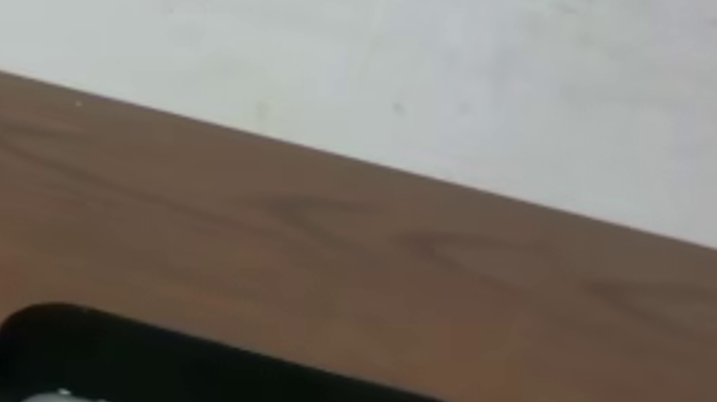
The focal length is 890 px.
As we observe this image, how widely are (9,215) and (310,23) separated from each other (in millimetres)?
241

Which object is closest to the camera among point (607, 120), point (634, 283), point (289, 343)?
point (289, 343)

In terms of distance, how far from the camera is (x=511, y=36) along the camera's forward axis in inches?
23.18

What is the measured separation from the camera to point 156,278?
433 millimetres

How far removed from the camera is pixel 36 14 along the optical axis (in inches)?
23.05

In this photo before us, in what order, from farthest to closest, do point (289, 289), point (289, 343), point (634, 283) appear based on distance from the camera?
1. point (634, 283)
2. point (289, 289)
3. point (289, 343)

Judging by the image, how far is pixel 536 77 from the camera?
60.0cm

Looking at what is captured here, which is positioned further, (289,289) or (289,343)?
(289,289)

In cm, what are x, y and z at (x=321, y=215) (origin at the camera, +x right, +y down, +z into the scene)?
(-2.4, 0.9, 53.8)

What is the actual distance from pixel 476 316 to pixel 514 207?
0.501ft

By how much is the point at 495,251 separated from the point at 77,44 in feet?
1.016

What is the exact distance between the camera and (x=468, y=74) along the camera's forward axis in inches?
23.64

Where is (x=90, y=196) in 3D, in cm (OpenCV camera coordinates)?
(-15.2, -0.3, 48.4)

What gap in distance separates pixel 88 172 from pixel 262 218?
10.7 cm

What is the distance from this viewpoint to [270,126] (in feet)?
2.026

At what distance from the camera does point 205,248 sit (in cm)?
47.0

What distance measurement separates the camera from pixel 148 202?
1.636ft

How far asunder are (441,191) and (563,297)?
120 millimetres

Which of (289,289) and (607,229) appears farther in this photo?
(607,229)

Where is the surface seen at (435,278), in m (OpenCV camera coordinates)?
(0.041, 0.044, 0.511)

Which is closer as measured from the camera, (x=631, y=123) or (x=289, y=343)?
(x=289, y=343)

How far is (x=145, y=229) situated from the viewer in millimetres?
470

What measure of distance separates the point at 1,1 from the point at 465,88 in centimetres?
31.9
